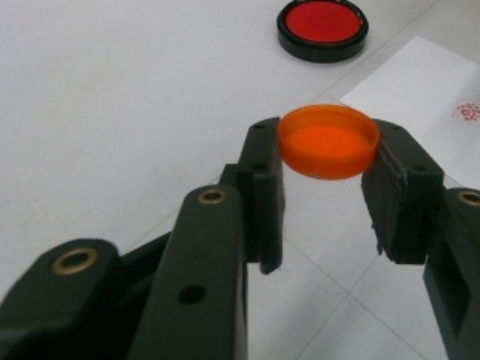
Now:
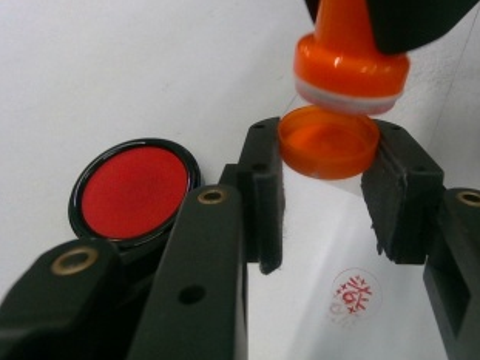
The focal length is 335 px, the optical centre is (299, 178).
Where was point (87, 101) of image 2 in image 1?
out of view
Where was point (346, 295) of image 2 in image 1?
[463, 111]
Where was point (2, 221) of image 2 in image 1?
[224, 26]
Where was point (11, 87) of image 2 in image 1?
out of view
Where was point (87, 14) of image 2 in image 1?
out of view
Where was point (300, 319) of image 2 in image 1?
[429, 114]
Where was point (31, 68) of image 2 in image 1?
out of view
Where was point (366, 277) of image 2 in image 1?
[478, 105]
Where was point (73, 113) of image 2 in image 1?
out of view
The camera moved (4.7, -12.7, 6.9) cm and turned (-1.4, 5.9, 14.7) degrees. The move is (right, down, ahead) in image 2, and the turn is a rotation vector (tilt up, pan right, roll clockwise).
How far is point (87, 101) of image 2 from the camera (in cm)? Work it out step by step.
In image 1: out of view, so can't triangulate
Depth ~ 22.7 cm
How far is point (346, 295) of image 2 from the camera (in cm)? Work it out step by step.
In image 1: (463, 111)
Lens distortion: small
Corrected for the turn = (463, 111) rotated by (1.4, -5.9, -14.7) degrees = (401, 72)
Disparity in y = 72 - 295 = -223 px
Pixels from centre = 72 - 178 = -106 px
Depth = (focal length * move down - pixels from centre * move ahead) / disparity = (335 * (-12.7) - (-106) * 6.9) / (-223) = (-4254.5 - (-731.4)) / (-223) = -3523.1 / (-223) = 15.8 cm
